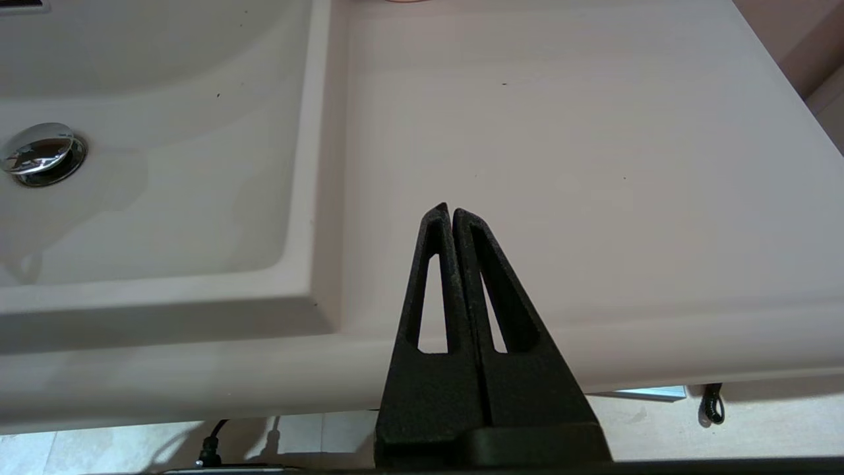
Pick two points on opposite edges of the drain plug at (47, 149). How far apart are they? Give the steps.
Real size ≈ 6.4 cm
Endpoints: (17, 180), (69, 127)
Size in the image = sqrt((69 - 17)^2 + (180 - 127)^2) = 74 px
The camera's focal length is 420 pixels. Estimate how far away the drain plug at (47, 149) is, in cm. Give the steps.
Distance from the camera = focal length * real size / size in the image = 420 * 6.4 / 74 = 36.3 cm
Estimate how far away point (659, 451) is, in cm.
89.9
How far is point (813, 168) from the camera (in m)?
0.296
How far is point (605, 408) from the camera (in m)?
0.958
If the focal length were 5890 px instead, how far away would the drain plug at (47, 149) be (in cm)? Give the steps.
Distance from the camera = focal length * real size / size in the image = 5890 * 6.4 / 74 = 509.4 cm
